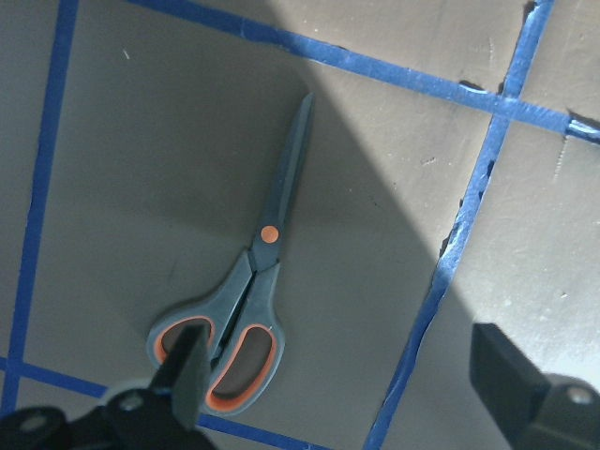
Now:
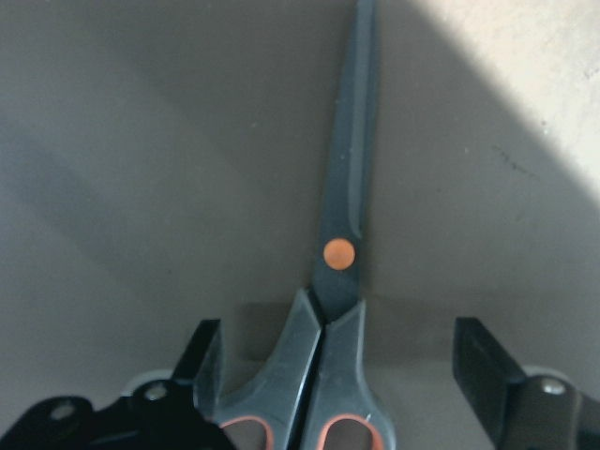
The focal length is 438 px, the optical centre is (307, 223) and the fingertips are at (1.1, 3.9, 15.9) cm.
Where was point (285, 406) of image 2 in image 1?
[224, 313]
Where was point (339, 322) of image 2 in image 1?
[263, 272]
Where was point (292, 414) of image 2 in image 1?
[227, 319]
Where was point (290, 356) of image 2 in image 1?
[232, 286]
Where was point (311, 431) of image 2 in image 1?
[237, 330]
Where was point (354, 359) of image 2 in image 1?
[268, 294]
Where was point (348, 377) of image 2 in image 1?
[263, 303]
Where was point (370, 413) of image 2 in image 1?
[272, 326]
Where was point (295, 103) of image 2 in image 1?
[259, 146]
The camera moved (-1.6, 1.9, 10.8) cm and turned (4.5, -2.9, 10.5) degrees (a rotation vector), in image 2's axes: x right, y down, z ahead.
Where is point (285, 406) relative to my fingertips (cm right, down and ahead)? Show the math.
In image 1: (224, 313)
Lens distortion: small
With the camera's turn undone = (224, 313) rotated by (-4.5, 2.9, -10.5) degrees = (266, 360)
Parallax in y = 360 − 406 = -46 px
Pixels from centre = 360 − 223 = 137 px
Depth = (focal length × move down − pixels from centre × move ahead) ÷ parallax = (438 × 1.9 − 137 × 10.8) ÷ (-46) = (832.2 − 1479.6) ÷ (-46) = -647.4 ÷ (-46) = 14.1 cm
Right of the camera = (x − centre x) × depth ÷ focal length = (285 − 307) × 14.1 ÷ 438 = -0.7 cm
Down from the camera = (y − centre y) × depth ÷ focal length = (406 − 223) × 14.1 ÷ 438 = 5.9 cm
Offset = (right, down, depth) − fingertips = (-0.7, 5.9, 14.1) − (1.1, 3.9, 15.9) = (-1.8, 2.0, -1.8) cm
Between the fingers? maybe
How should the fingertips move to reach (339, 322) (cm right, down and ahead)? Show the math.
In image 1: (263, 272)
Lens distortion: small
With the camera's turn undone = (263, 272) rotated by (-4.5, 2.9, -10.5) degrees = (298, 312)
Parallax in x = 298 − 339 = -41 px
Pixels from centre = 298 − 307 = -9 px
Depth = (focal length × move right − pixels from centre × move ahead) ÷ parallax = (438 × (-1.6) − (-9) × 10.8) ÷ (-41) = (-700.8 − (-97.2)) ÷ (-41) = -603.6 ÷ (-41) = 14.7 cm
Right of the camera = (x − centre x) × depth ÷ focal length = (339 − 307) × 14.7 ÷ 438 = 1.1 cm
Down from the camera = (y − centre y) × depth ÷ focal length = (322 − 223) × 14.7 ÷ 438 = 3.3 cm
Offset = (right, down, depth) − fingertips = (1.1, 3.3, 14.7) − (1.1, 3.9, 15.9) = (0.0, -0.6, -1.2) cm
Between the fingers? yes
